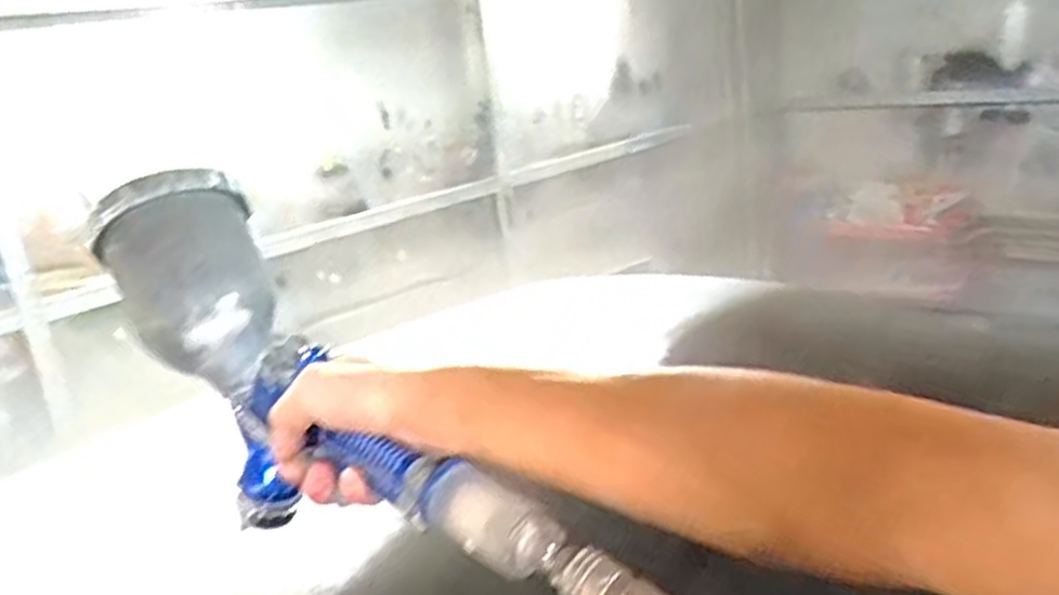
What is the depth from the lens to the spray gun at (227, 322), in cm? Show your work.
Edges: (170, 169), (420, 521)
Physical size across the view ~ 26.2 cm
Size in pixels = sqrt((420 - 170)**2 + (521 - 169)**2) = 432 px
Focal length ~ 850 px
Depth = focal length * physical size / size in pixels = 850 * 26.2 / 432 = 51.6 cm
